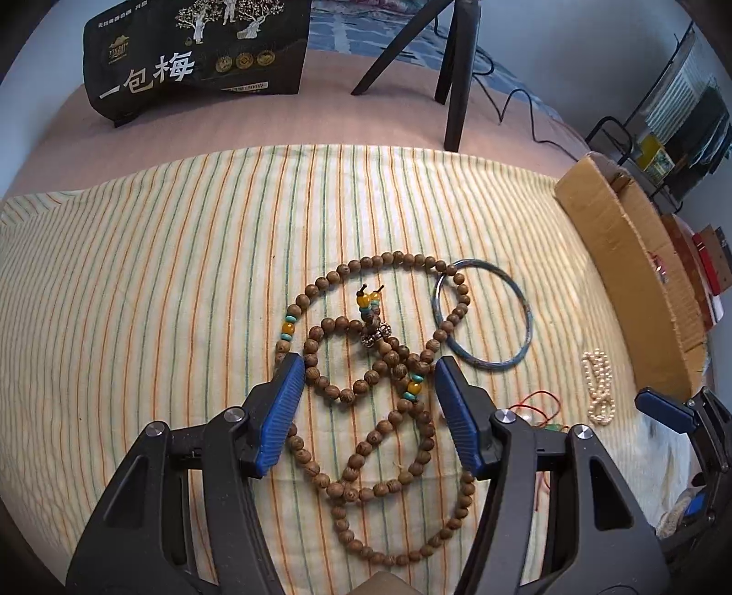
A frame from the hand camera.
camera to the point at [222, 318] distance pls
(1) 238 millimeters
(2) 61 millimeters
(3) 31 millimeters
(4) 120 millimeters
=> 4
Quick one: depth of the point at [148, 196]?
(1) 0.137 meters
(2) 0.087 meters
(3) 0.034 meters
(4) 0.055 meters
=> 1
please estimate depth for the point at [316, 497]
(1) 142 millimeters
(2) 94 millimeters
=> 2
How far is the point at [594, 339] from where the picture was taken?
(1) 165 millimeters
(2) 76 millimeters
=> 1
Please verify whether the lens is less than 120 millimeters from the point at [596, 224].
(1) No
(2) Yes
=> 1
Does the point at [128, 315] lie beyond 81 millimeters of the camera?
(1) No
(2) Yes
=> 2
